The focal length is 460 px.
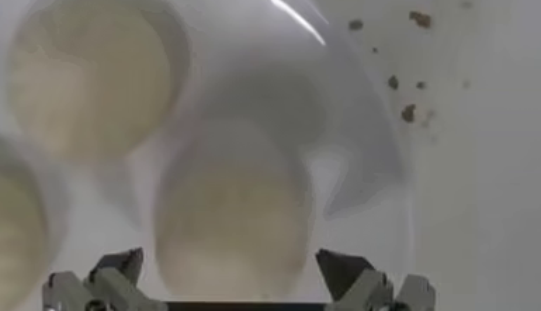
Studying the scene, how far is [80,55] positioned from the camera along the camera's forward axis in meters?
0.219

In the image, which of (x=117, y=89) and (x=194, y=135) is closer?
(x=117, y=89)

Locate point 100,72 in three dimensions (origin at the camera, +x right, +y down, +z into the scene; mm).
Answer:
(-86, -42, 222)

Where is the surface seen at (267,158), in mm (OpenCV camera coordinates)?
(-2, 1, 258)

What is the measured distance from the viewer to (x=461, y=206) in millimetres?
295

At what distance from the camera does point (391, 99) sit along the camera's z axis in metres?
0.282

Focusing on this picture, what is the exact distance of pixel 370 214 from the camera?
27.0 centimetres

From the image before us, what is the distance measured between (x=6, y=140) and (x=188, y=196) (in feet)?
0.326

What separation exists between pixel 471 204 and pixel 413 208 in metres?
0.046

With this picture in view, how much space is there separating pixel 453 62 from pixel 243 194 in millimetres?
151

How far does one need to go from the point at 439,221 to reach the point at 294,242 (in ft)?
0.304

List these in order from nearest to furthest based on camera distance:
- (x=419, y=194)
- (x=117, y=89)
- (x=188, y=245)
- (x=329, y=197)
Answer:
(x=117, y=89), (x=188, y=245), (x=329, y=197), (x=419, y=194)

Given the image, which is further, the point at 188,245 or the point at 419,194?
the point at 419,194

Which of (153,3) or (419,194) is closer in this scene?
(153,3)

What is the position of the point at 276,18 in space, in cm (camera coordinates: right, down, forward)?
(0.2, -7.2, 24.5)

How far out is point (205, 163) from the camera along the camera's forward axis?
0.818ft

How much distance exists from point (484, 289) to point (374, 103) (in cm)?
13.8

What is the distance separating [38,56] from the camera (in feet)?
0.704

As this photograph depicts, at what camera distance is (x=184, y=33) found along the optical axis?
23.9cm

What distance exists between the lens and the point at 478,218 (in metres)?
0.298

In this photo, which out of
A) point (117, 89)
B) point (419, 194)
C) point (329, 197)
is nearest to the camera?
point (117, 89)

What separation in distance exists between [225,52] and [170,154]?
2.44 inches

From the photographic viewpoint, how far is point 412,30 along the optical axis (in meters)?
0.285
